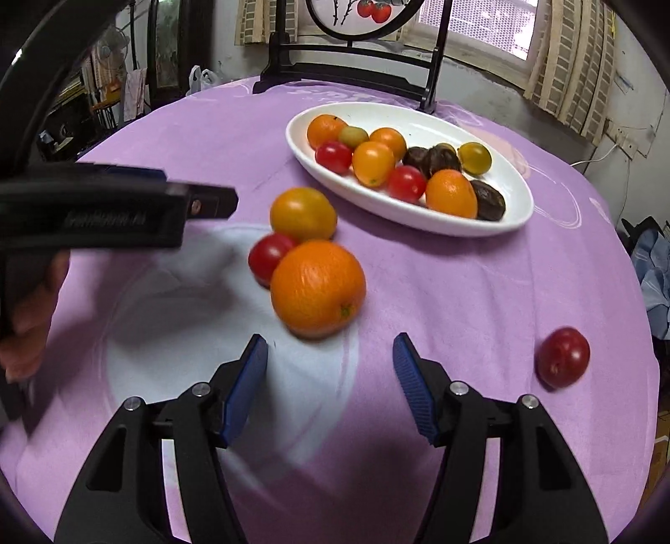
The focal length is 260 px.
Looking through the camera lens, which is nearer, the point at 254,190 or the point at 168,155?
the point at 254,190

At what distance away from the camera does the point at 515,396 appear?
0.109 meters

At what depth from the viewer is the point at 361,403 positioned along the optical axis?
0.110 meters

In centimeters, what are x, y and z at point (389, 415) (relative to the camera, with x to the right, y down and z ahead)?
(2.7, 6.7, 10.6)

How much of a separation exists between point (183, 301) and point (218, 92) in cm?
49.5

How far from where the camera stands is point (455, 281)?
0.158 meters

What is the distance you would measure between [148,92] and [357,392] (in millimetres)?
2128

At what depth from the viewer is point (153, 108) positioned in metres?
1.233

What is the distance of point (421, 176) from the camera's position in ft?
0.568

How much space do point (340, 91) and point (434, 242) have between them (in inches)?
16.30

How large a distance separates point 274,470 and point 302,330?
0.067 metres

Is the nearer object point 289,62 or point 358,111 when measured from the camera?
point 358,111

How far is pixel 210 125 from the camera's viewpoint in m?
0.289

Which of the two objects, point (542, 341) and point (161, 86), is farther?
point (161, 86)

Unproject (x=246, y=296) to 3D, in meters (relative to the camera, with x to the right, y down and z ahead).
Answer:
(-0.049, 0.013, 0.141)

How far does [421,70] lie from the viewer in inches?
29.26

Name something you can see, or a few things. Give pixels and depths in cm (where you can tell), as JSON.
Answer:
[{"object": "dark red fruit", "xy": [563, 356]}, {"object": "yellow-orange tomato", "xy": [302, 214], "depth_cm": 14.5}, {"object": "plate", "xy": [515, 184], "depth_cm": 21.5}, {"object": "orange", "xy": [318, 288], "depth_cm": 10.4}, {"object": "red tomato", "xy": [268, 257], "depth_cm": 13.0}]

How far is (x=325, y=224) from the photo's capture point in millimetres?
154
